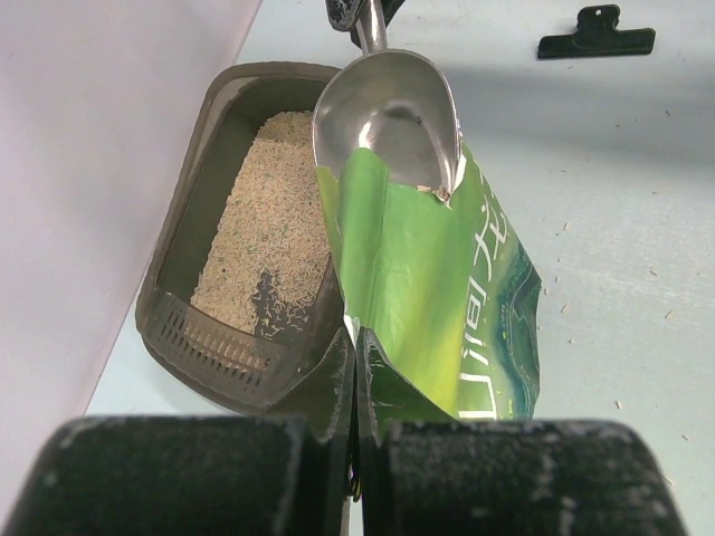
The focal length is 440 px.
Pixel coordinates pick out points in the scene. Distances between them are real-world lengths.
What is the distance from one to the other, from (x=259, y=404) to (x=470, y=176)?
28.1cm

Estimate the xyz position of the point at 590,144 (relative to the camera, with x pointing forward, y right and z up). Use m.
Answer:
(0.408, 0.216, 0.120)

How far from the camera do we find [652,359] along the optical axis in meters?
0.350

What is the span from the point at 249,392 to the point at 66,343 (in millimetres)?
309

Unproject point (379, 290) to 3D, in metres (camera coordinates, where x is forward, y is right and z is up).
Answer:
(0.164, 0.007, -0.007)

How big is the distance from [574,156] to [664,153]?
0.235 feet

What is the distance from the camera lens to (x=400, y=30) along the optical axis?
20.67 inches

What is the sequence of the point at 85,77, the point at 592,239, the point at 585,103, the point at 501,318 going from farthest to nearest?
the point at 85,77 > the point at 585,103 > the point at 592,239 > the point at 501,318

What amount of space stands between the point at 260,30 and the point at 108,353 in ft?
1.654

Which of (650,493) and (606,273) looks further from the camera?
(606,273)

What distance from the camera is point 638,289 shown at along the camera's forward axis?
36.6 cm

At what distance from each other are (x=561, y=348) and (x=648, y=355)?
0.065m

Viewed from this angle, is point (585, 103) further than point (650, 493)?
Yes

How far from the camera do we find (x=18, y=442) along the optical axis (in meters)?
0.530

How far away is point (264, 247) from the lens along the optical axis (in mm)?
522

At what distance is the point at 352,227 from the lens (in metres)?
0.151

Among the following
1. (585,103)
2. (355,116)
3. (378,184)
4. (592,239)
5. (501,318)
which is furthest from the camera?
(585,103)

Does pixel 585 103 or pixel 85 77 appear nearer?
pixel 585 103

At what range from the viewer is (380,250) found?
169 millimetres

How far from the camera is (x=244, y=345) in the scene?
0.423 metres

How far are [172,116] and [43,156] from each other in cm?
17.2

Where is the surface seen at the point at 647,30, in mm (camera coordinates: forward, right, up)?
(402, 266, 224)

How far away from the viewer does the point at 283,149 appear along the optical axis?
542 millimetres
